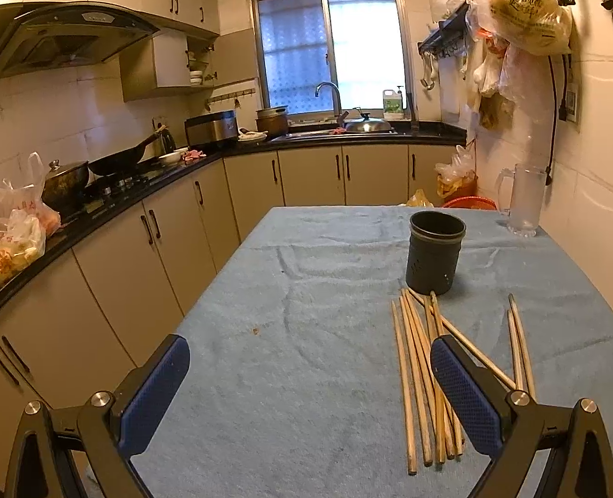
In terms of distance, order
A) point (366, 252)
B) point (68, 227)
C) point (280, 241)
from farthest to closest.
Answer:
point (68, 227) > point (280, 241) > point (366, 252)

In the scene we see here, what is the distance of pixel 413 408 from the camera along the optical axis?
23.3cm

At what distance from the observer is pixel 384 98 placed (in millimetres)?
1788

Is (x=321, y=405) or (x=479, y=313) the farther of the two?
(x=479, y=313)

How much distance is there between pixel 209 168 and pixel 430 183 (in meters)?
1.251

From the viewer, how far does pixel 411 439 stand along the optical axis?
20.0 cm

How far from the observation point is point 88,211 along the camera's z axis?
0.858 m

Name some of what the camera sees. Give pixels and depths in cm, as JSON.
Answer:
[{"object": "table", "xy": [294, 386], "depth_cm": 27.5}]

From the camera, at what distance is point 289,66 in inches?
74.46

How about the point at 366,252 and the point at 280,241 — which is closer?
the point at 366,252

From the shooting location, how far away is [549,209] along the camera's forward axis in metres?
0.614

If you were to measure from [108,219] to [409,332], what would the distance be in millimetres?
982

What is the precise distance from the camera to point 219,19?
159.6cm

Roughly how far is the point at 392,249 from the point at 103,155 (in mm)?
1603

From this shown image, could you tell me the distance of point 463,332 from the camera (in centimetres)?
30.7

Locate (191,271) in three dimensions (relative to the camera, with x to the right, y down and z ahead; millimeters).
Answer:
(-581, 110, 1358)

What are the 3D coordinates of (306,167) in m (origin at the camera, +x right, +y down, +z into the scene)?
(-0.001, -0.463, 1.575)

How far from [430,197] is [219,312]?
4.760 feet
